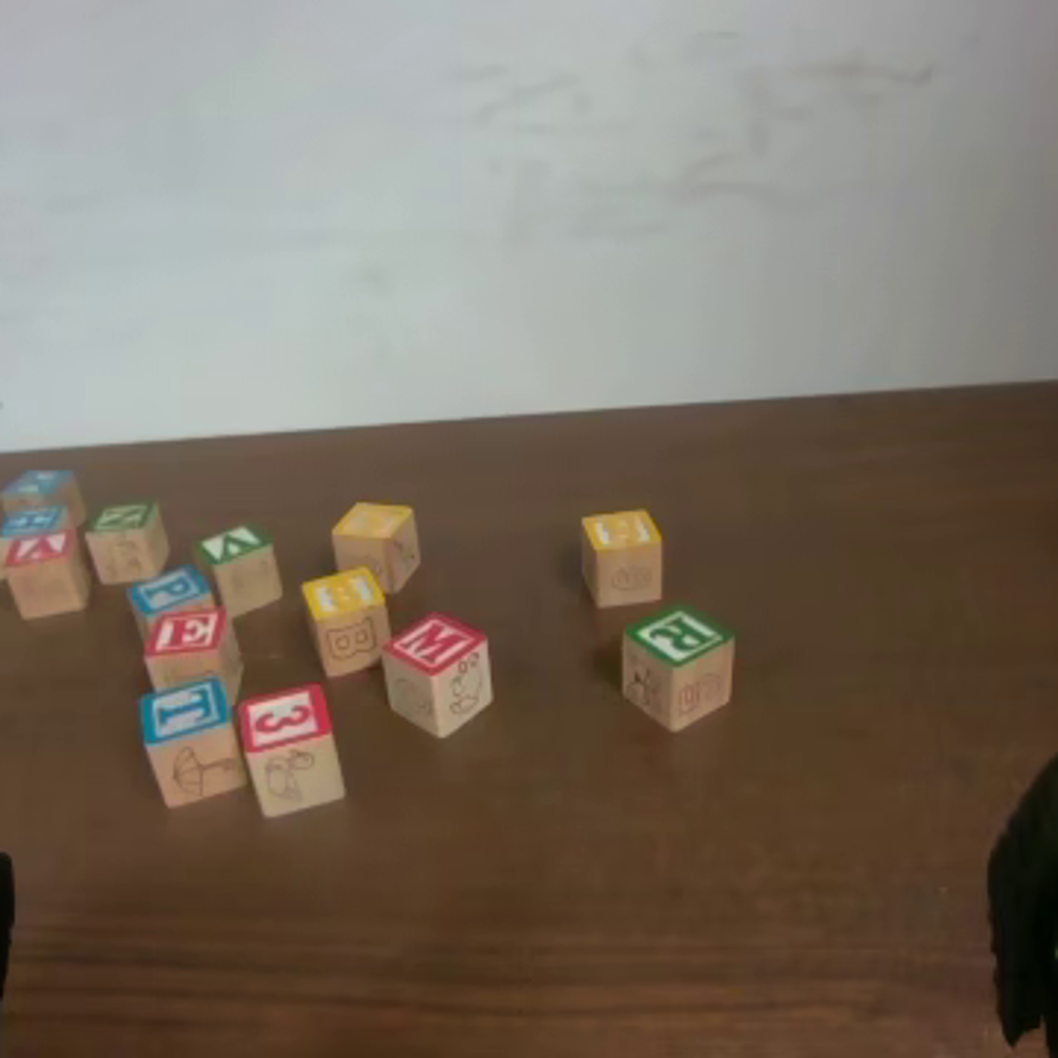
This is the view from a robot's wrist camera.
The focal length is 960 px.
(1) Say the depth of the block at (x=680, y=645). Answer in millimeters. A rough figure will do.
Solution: 348 millimeters
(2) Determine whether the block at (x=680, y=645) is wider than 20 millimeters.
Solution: Yep
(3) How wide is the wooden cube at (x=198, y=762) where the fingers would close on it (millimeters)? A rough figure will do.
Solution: 30 millimeters
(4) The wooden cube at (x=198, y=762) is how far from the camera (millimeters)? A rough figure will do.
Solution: 338 millimeters
